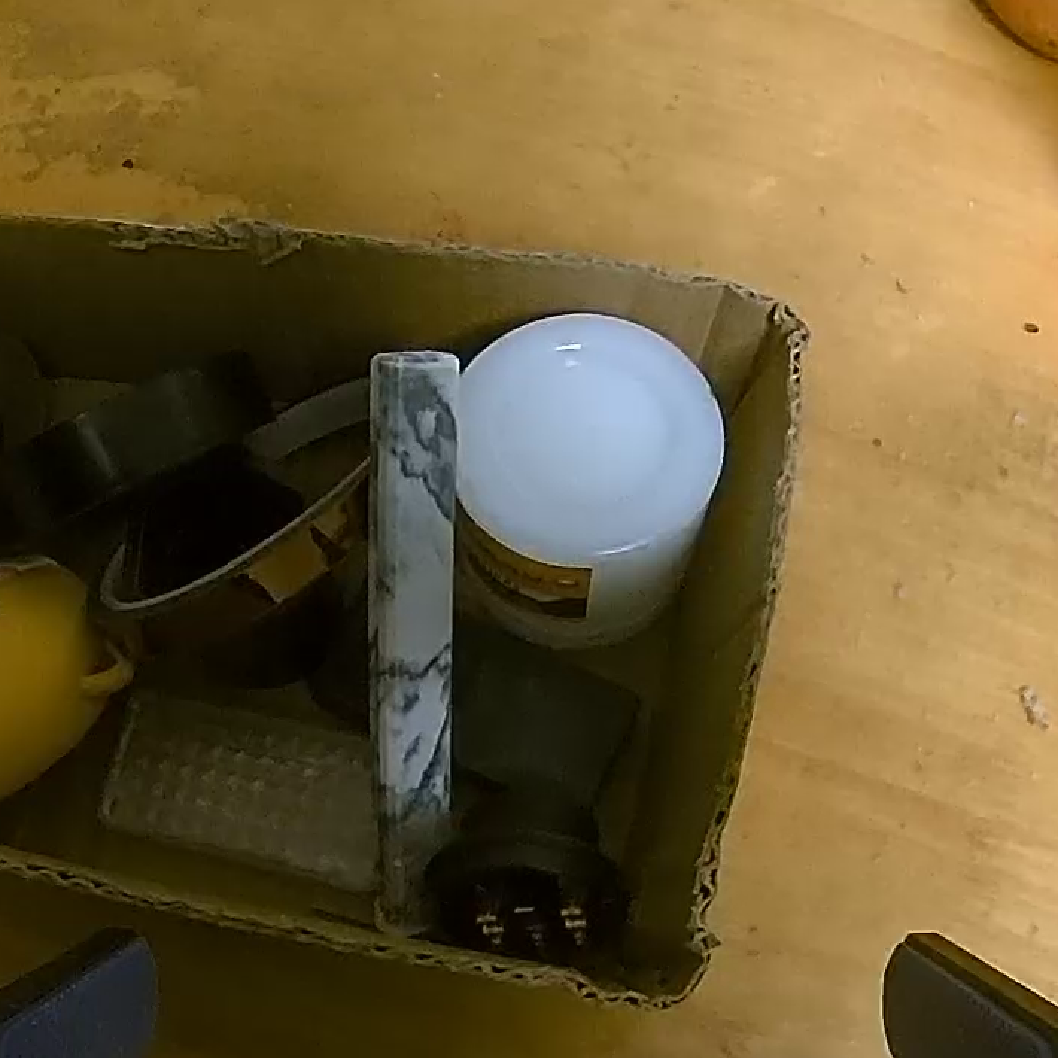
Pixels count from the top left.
If a hook dragged the cardboard box seen at x=748, y=592 horizontally until it reached the nearer side edge of the picture, would it move left or right?
1. left 2. right

2

Suppose a light puff of air blows the marble-patterned bar slightly toward the camera's left. Do the marble-patterned bar and the white-lidded jar end up further apart or closer together?
1. closer together 2. further apart

2

Nudge the white-lidded jar a little leftward in the picture: are the marble-patterned bar and the white-lidded jar then closer together or further apart?
1. closer together 2. further apart

1

